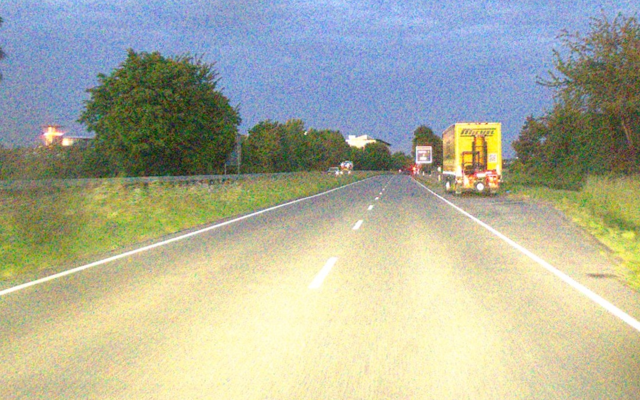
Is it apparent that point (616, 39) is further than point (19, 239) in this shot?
Yes

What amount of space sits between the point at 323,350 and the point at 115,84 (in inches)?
2940

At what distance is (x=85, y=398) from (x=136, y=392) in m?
0.35

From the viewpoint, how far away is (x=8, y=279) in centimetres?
1325

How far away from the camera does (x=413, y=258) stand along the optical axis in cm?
1658

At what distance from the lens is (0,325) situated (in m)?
9.63

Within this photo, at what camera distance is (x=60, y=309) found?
34.6 ft

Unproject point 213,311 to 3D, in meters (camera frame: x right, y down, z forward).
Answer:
(-1.13, 1.14, 10.47)

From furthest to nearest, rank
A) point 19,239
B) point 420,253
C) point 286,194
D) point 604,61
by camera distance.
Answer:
point 604,61 → point 286,194 → point 420,253 → point 19,239

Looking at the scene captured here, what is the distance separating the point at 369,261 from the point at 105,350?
8185mm

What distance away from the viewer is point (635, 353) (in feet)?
25.7

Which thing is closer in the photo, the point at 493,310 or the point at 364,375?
the point at 364,375

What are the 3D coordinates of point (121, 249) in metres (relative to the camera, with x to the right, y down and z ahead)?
(-3.66, 0.87, 18.20)

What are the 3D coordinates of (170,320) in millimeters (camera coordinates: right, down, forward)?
(-1489, 1157, 9849)

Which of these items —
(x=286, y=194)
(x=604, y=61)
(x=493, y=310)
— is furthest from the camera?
(x=604, y=61)

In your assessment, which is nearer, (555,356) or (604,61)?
(555,356)

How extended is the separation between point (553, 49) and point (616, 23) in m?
3.94

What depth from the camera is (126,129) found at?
78.1 m

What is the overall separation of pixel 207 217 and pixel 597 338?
19.1 m

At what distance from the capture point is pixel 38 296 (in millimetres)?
11568

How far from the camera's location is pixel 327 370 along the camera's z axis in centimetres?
741

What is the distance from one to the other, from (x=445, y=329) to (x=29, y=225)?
11.3m

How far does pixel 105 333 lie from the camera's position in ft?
30.0
